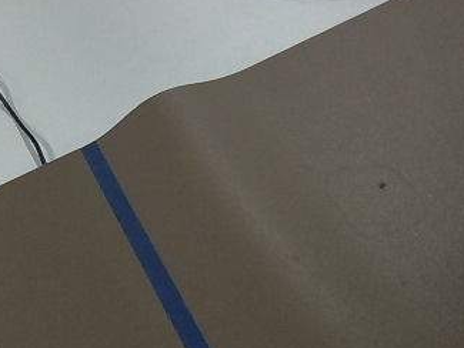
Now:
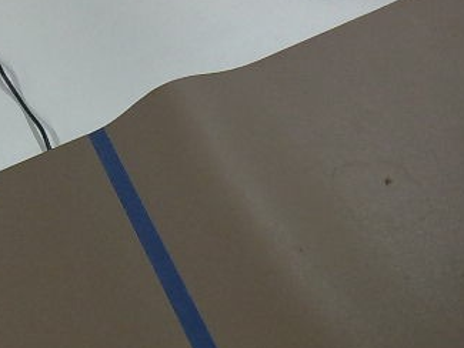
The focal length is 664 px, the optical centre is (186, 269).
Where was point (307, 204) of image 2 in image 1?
[302, 211]
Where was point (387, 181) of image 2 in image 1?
[381, 185]
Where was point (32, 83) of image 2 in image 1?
[24, 96]
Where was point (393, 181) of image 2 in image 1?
[387, 185]
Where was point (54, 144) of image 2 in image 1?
[49, 158]
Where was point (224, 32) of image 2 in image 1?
[215, 38]
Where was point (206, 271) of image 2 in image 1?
[203, 282]
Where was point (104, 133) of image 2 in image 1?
[97, 146]
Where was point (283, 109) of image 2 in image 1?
[275, 115]
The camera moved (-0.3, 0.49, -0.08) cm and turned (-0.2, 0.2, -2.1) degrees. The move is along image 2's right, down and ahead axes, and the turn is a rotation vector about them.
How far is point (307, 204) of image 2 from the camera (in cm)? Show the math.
Same point in image 1: (302, 211)
Lens distortion: small
Corrected for the turn = (302, 211) rotated by (0.2, -0.2, 2.1) degrees = (302, 213)
Parallax in y = 213 - 204 = 9 px, too small to triangulate
Depth by eye ≈ 33.5 cm
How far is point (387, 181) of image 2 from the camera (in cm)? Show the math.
Same point in image 1: (381, 185)
Lens distortion: small
Corrected for the turn = (381, 185) rotated by (0.2, -0.2, 2.1) degrees = (382, 190)
Parallax in y = 190 - 181 = 9 px, too small to triangulate
Depth by eye ≈ 33.5 cm
